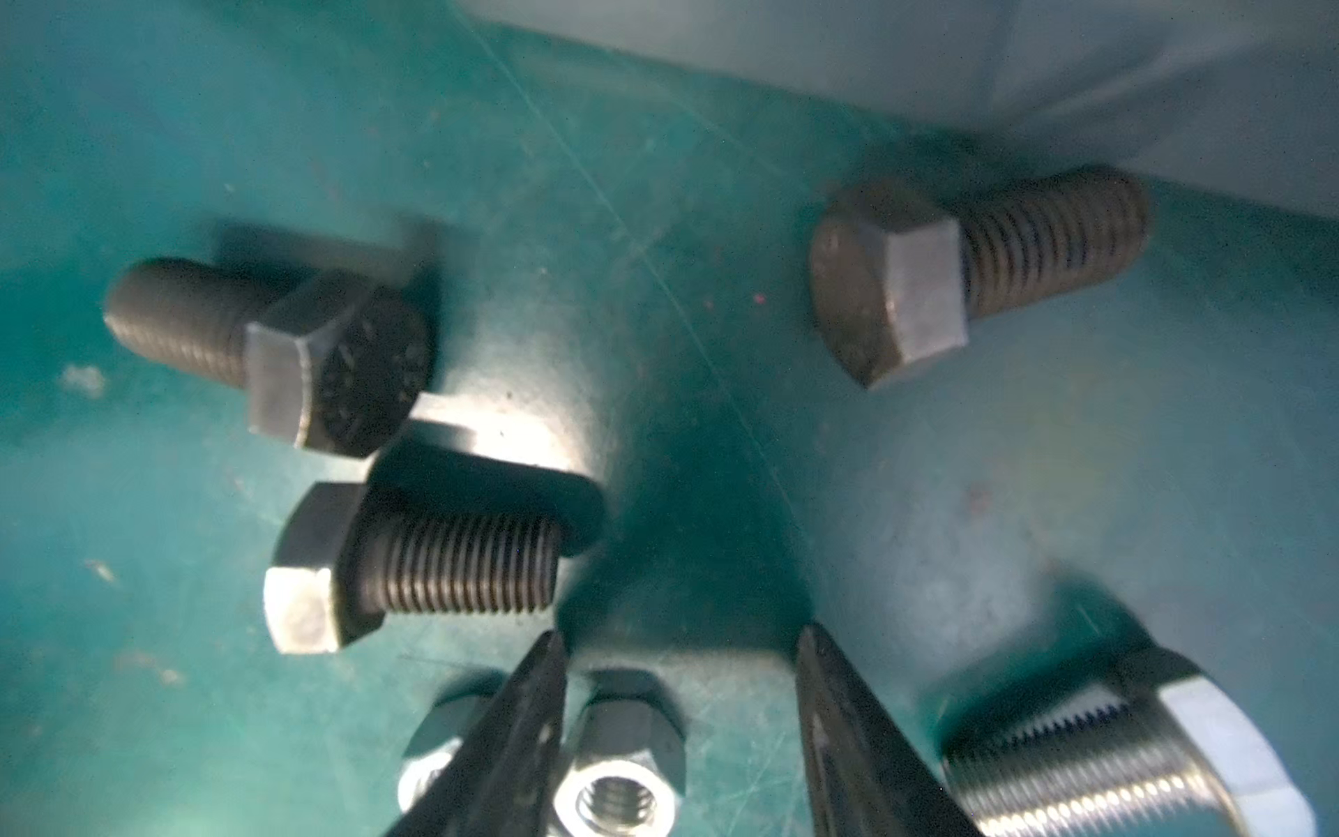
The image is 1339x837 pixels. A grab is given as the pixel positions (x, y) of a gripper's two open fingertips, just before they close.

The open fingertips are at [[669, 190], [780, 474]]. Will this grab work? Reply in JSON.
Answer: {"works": false, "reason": "misses"}

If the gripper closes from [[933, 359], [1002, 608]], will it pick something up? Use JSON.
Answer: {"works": false, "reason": "finger_hits_object"}

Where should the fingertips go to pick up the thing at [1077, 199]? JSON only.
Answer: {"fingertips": [[907, 70], [989, 390]]}

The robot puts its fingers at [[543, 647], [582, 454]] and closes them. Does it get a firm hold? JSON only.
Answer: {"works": true}

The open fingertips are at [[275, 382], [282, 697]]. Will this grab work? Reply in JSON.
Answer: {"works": false, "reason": "slips"}

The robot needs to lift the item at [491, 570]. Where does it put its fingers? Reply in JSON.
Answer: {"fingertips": [[463, 678], [558, 407]]}

